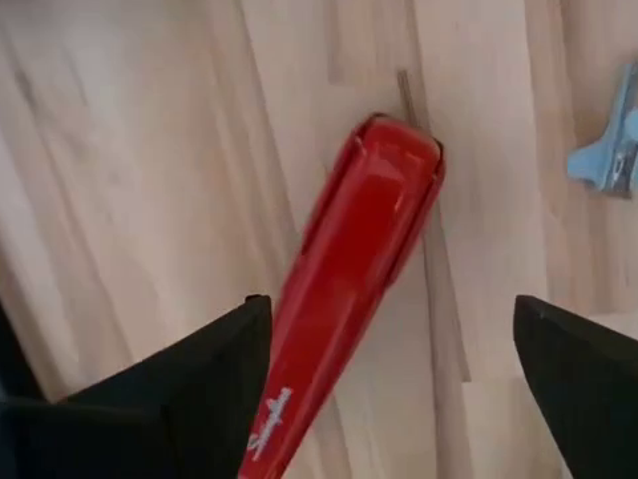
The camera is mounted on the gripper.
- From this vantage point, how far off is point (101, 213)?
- approximately 23.1 centimeters
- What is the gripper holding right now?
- Nothing, its jaws are open
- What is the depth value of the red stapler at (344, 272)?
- approximately 16.4 centimeters
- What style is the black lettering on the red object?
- The lettering is white, in a script style
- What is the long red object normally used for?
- Fastening papers together
